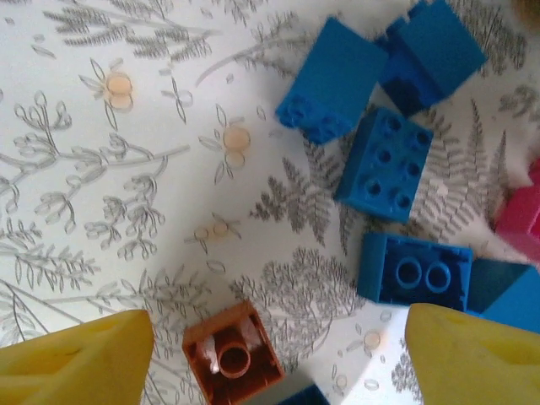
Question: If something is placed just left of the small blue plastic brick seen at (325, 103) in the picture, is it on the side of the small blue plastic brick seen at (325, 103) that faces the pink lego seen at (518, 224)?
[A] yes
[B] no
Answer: B

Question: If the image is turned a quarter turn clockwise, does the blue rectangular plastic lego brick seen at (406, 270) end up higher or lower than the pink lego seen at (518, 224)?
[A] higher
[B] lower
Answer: A

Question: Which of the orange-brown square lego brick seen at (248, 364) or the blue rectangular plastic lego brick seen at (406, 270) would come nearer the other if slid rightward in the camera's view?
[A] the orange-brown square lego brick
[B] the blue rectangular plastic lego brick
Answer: A

